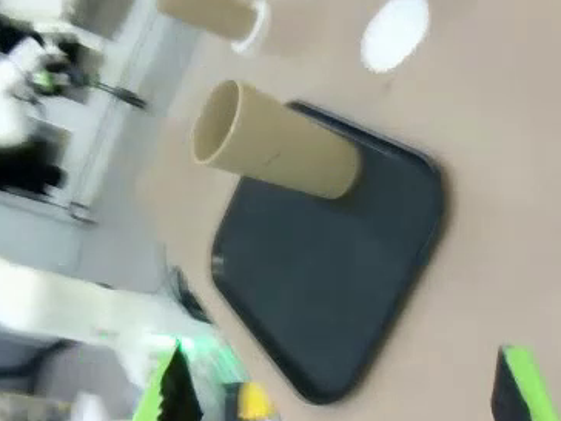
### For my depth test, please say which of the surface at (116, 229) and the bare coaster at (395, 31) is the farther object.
surface at (116, 229)

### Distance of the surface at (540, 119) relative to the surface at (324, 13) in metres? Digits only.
0.393

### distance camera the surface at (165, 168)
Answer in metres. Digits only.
1.008

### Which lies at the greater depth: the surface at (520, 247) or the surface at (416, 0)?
surface at (416, 0)

